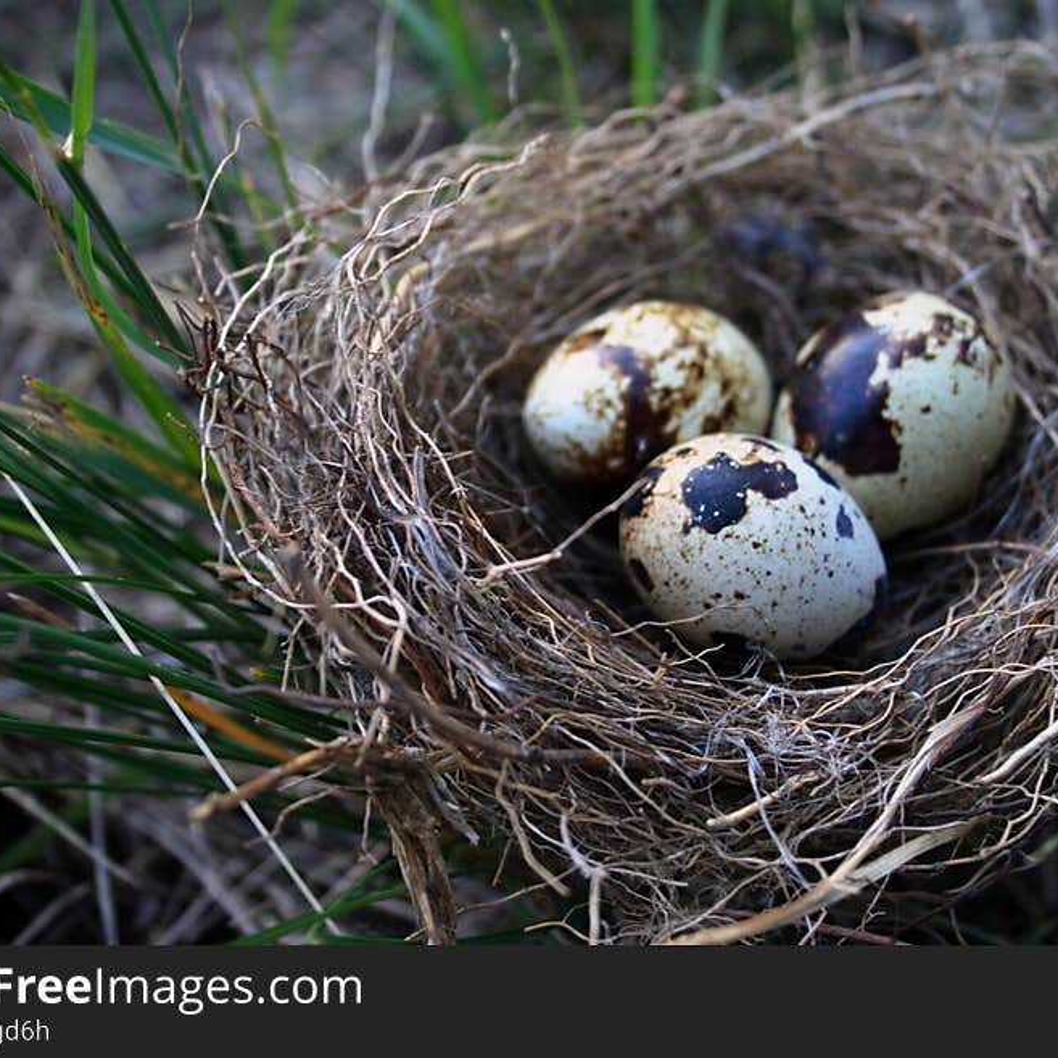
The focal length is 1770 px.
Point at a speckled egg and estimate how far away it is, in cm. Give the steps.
Location: (751, 546)
Edge pixels: (632, 498), (880, 601)
Size in pixels = sqrt((880 - 632)^2 + (601 - 498)^2) = 269 px
True size ≈ 3.3 cm
Distance = focal length * true size / size in pixels = 1770 * 3.3 / 269 = 21.7 cm
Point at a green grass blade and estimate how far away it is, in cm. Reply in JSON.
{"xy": [63, 118], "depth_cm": 22.2}
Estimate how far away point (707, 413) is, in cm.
23.9
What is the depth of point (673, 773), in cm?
20.2
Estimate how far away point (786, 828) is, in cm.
19.4
